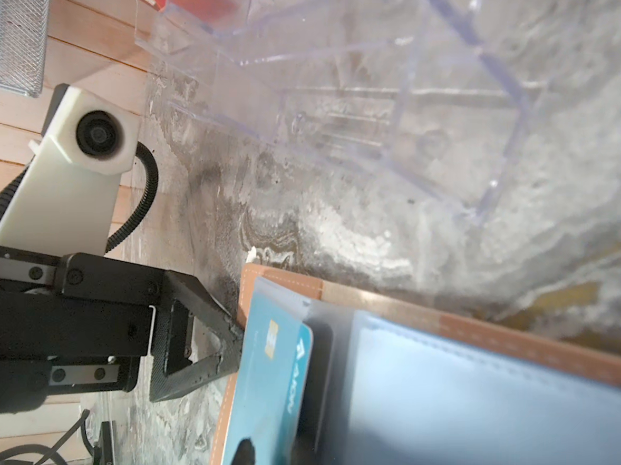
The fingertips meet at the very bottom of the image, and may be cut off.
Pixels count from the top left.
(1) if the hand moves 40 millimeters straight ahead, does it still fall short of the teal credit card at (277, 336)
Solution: No.
